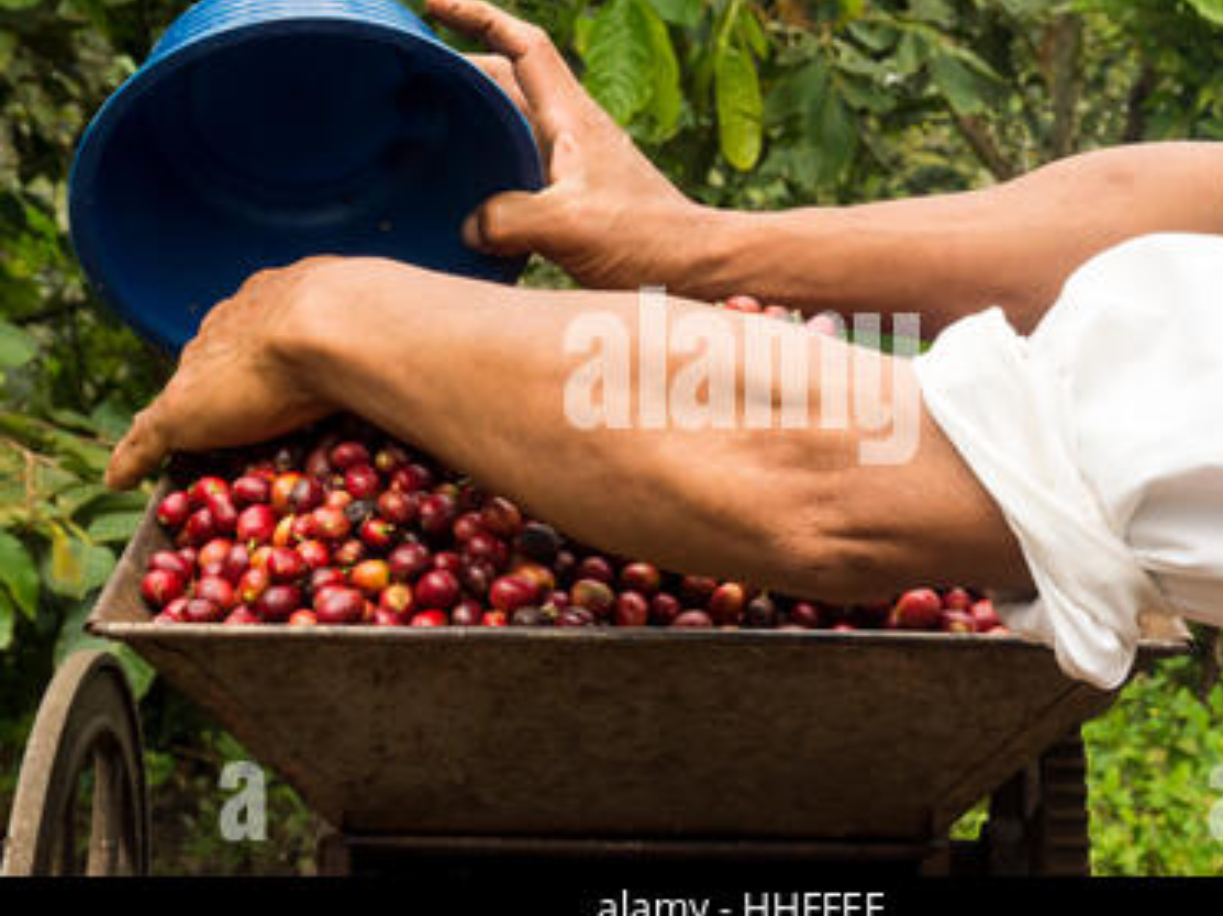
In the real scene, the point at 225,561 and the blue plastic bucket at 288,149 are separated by 262 millimeters, point to point.
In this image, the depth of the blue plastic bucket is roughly 1147 millimeters.
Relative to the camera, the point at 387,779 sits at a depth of 993 millimeters.
